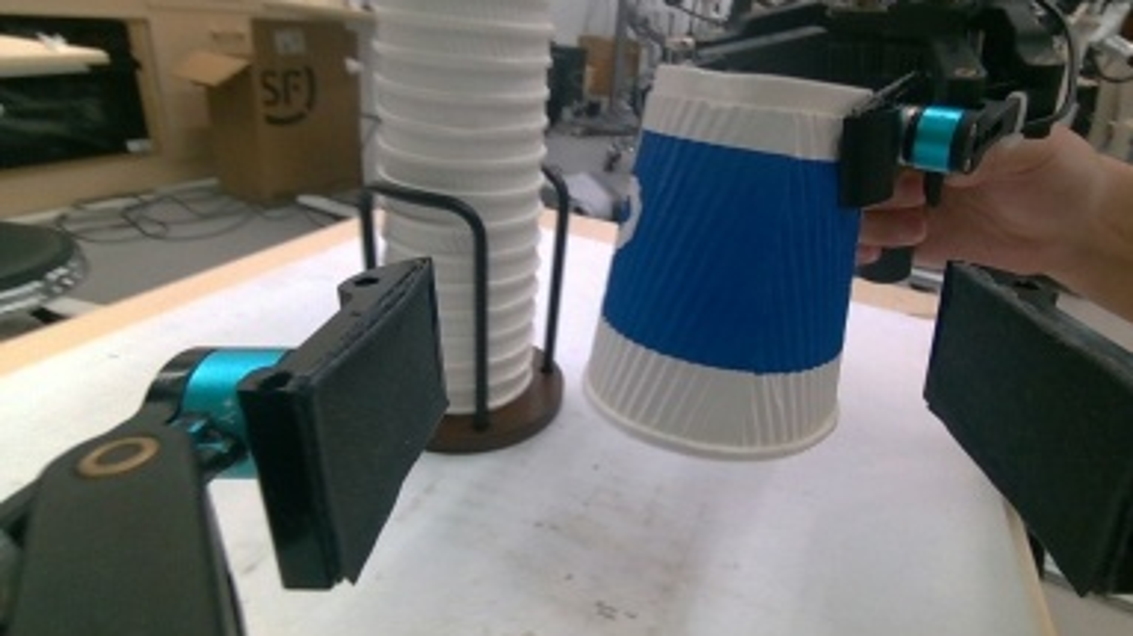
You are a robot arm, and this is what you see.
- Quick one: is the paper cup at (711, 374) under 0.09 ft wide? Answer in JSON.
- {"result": false}
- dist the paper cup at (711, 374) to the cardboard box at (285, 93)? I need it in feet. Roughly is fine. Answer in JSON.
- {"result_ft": 8}
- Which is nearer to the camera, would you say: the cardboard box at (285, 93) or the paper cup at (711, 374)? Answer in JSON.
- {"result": "paper cup"}
